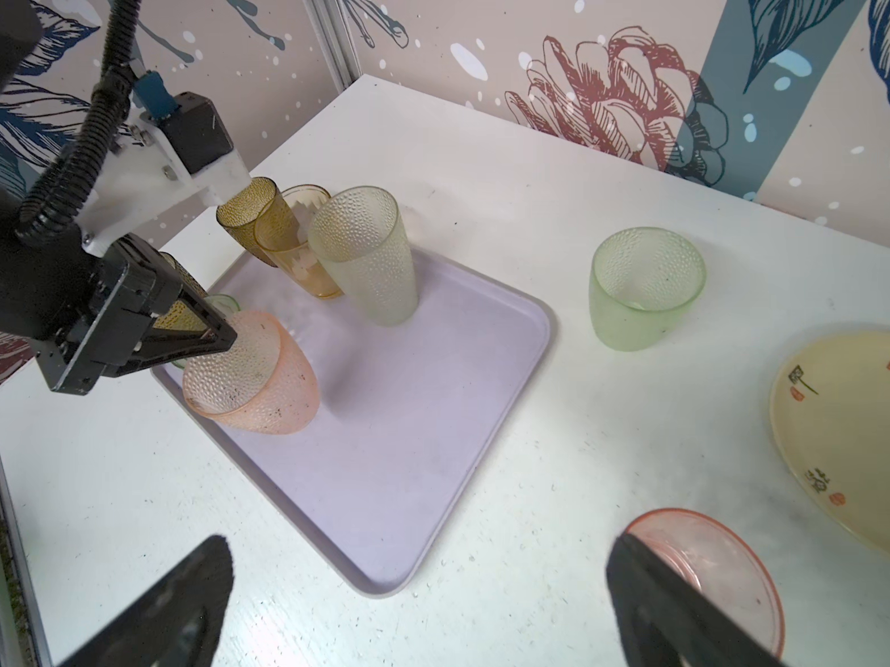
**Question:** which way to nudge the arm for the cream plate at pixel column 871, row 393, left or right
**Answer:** Right, that's it.

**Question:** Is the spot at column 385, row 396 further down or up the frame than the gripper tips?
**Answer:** In the frame, the spot at column 385, row 396 appears further up.

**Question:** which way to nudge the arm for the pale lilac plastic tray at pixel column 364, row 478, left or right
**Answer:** Left, that's it.

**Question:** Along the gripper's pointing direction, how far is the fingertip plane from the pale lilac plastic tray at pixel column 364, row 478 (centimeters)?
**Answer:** Roughly 18.1 centimeters.

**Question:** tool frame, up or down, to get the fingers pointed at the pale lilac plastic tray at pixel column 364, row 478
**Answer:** Move the gripper down.

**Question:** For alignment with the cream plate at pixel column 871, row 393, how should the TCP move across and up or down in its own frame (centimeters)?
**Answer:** You'd move 32.4 centimeters right and 7.1 centimeters down.

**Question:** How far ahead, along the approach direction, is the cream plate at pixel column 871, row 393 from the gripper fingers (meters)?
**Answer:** Approx. 0.160 meters.

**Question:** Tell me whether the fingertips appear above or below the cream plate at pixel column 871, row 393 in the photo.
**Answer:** In the photo, the fingertips are below the cream plate at pixel column 871, row 393.

